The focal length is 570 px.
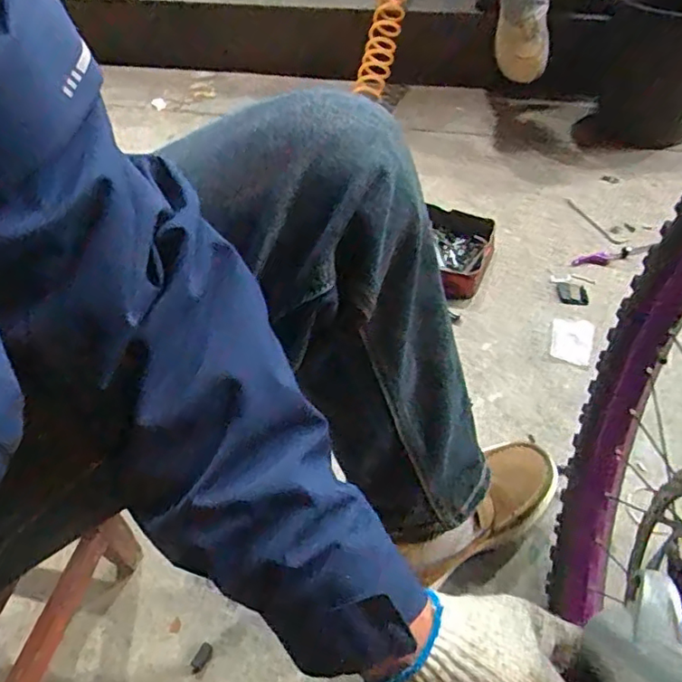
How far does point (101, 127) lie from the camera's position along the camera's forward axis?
253 millimetres

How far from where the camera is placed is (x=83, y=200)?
0.793 ft

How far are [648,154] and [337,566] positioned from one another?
110.1 cm

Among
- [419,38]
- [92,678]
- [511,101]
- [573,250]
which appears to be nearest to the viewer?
[92,678]

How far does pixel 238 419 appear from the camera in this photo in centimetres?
30.0

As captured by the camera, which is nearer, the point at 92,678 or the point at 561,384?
the point at 92,678

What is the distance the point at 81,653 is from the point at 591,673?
1.782 feet

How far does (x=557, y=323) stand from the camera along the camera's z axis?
862 mm

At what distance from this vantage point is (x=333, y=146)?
326 millimetres

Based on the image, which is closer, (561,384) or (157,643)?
(157,643)

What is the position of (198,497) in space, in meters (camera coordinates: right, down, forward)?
(-0.073, 0.080, 0.293)

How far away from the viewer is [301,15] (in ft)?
4.55

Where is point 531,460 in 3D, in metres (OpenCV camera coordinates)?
(0.222, 0.140, 0.669)

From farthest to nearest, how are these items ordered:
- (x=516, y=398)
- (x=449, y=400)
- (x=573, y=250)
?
1. (x=573, y=250)
2. (x=516, y=398)
3. (x=449, y=400)

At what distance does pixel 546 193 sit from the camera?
3.470 ft

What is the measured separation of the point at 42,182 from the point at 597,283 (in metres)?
0.85

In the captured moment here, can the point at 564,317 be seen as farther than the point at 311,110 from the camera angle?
Yes

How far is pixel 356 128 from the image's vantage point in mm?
332

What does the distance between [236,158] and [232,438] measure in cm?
16.1

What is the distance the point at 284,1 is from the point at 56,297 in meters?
1.40

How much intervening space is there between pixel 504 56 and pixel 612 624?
1282mm

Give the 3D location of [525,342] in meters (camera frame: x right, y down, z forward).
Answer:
(0.274, 0.002, 0.849)

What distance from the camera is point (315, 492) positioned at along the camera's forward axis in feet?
1.00
